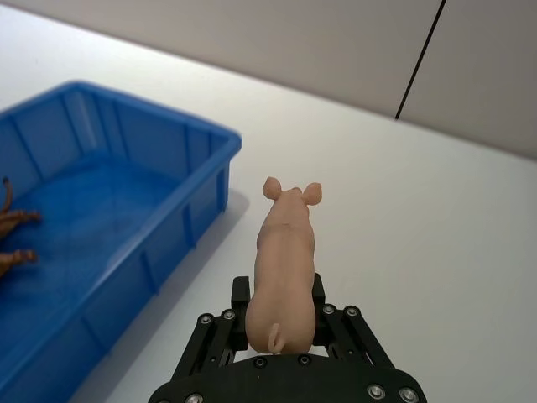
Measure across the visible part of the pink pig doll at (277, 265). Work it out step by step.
Real size ≈ 2.8 cm
Opposite edges: (255, 264), (314, 267)
Size in the image = √((314 - 255)² + (267 - 264)²) = 59 px
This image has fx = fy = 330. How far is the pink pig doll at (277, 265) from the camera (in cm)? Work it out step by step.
Depth = focal length × real size / size in the image = 330 × 2.8 / 59 = 15.7 cm
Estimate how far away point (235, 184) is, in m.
0.336
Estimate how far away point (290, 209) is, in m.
0.171
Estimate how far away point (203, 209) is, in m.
0.263
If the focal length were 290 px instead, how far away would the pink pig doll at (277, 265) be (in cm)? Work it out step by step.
Depth = focal length × real size / size in the image = 290 × 2.8 / 59 = 13.8 cm
